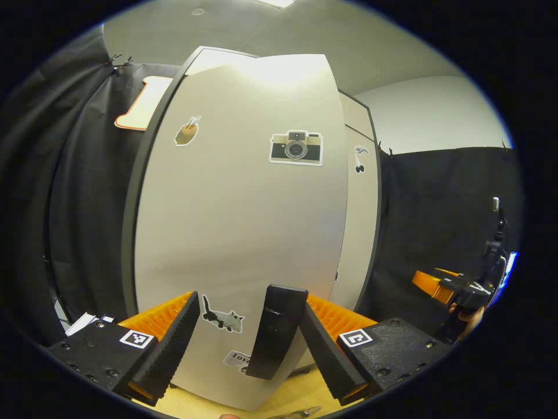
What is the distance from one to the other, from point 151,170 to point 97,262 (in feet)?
1.598

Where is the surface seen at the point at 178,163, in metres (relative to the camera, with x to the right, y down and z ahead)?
(-0.106, -0.057, 0.172)

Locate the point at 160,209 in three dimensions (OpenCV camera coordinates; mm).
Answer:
(-124, 0, 167)

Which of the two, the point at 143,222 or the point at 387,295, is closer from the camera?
the point at 143,222

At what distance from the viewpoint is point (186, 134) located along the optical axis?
17.6 cm

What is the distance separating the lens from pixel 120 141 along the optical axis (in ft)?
1.229

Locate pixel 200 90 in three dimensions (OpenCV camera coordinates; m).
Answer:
(-0.097, -0.187, 0.188)

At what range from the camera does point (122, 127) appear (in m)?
0.366

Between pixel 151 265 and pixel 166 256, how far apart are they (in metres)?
0.030

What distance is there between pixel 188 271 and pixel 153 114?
9.72 inches

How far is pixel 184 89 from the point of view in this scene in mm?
197

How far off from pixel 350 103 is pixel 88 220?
844 millimetres

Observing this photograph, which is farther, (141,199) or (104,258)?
(104,258)

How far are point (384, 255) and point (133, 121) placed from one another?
46.24 inches

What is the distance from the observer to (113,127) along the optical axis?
1.156 feet

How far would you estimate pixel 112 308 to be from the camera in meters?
0.351

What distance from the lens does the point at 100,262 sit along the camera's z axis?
347 mm

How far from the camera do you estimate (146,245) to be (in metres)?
0.166

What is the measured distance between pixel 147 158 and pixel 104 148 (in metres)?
0.413

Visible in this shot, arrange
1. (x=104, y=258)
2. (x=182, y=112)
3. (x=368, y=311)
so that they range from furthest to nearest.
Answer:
(x=368, y=311)
(x=104, y=258)
(x=182, y=112)

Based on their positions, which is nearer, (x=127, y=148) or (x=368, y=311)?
(x=127, y=148)

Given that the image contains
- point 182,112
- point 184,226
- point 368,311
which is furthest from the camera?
point 368,311

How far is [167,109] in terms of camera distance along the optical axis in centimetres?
19.7
